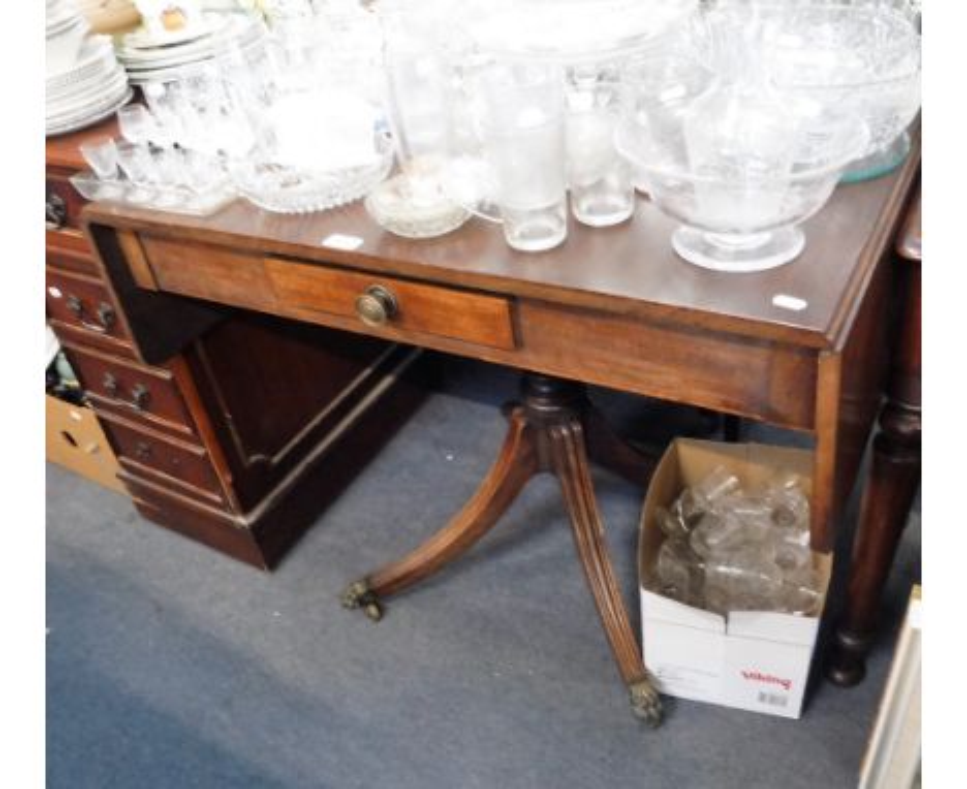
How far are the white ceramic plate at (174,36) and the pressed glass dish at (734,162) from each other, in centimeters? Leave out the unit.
94.2
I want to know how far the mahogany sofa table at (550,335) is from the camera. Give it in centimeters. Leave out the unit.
149.3
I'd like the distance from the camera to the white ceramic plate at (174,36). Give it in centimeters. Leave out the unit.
198.3
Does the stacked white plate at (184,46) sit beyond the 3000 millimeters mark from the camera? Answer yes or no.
no
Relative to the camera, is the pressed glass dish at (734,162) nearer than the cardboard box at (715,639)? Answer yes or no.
yes
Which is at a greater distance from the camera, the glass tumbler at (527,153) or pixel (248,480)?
pixel (248,480)
